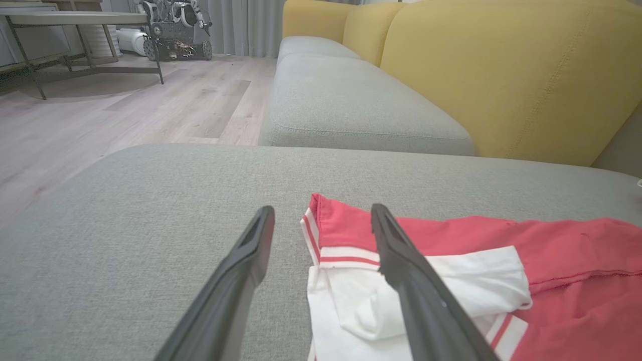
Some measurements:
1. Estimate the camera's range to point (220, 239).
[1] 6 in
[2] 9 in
2
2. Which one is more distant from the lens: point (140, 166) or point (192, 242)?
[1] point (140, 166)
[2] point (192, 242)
1
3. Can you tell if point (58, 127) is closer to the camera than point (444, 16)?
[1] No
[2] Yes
1
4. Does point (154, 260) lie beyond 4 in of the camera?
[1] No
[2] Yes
2
